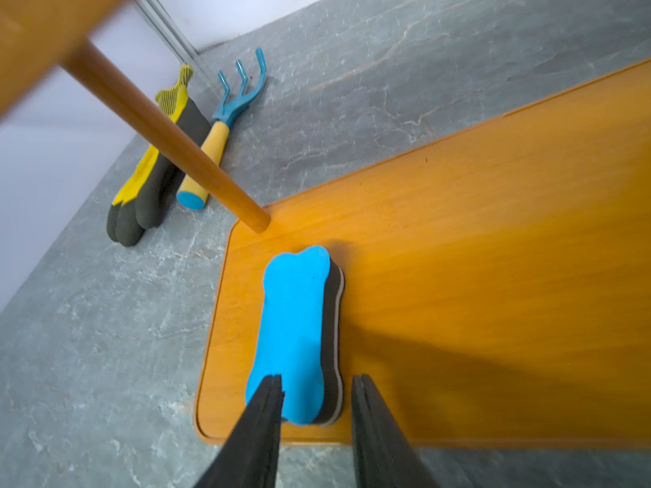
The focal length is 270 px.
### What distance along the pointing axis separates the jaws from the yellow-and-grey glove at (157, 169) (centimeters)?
22.2 cm

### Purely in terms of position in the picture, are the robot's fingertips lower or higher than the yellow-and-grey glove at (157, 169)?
lower

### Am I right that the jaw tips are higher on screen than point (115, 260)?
no

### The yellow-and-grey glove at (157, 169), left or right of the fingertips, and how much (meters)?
left 0.165 m

